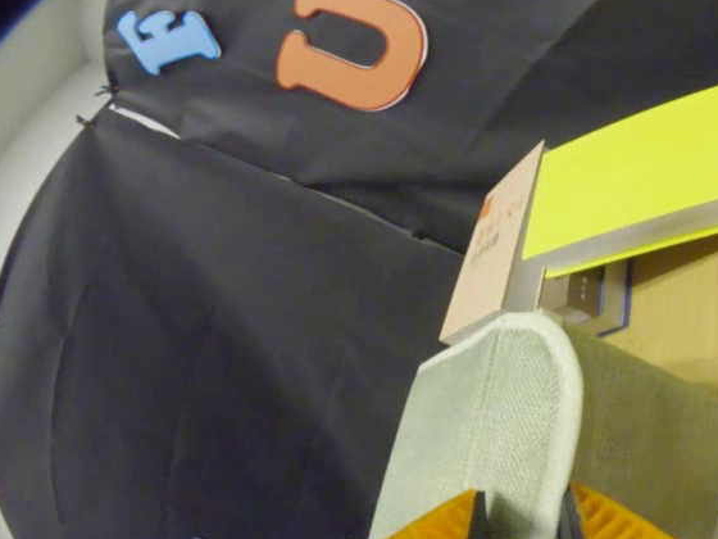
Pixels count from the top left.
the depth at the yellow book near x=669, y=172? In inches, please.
Depth: 10.2 inches.
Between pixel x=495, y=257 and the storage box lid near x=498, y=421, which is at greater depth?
Pixel x=495, y=257, I'd say.
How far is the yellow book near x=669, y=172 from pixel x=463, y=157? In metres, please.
0.484 metres
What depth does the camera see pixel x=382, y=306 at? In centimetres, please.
Close to 93.2 centimetres.
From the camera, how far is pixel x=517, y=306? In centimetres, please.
Depth: 35.9 centimetres.
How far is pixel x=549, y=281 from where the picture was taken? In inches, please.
14.2 inches from the camera.
